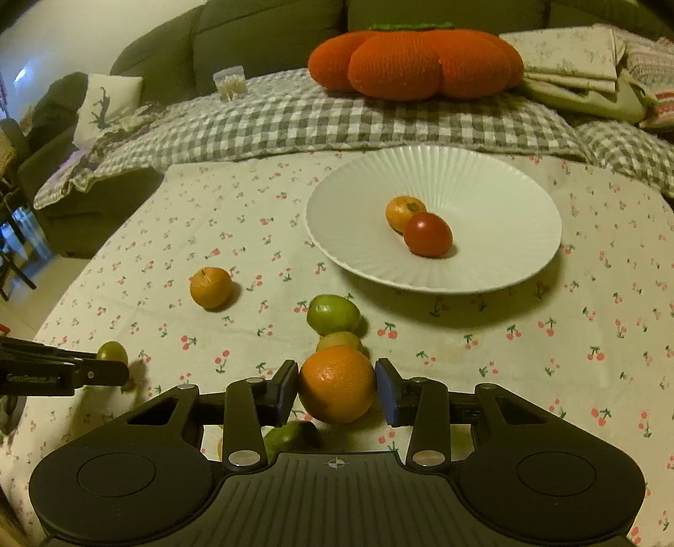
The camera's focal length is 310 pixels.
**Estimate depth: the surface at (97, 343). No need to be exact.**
The camera is separated from the surface at (97, 343) by 24cm.

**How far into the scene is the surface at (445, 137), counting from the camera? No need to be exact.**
The surface at (445, 137) appears at a camera distance of 36cm.

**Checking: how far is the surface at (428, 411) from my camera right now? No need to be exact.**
Measured from the camera, the surface at (428, 411) is 8cm away.

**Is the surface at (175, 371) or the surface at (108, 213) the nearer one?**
Of the surface at (175, 371) and the surface at (108, 213), the camera is closer to the surface at (175, 371).

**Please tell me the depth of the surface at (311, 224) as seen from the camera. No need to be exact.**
As far as I can tell, the surface at (311, 224) is 24cm from the camera.

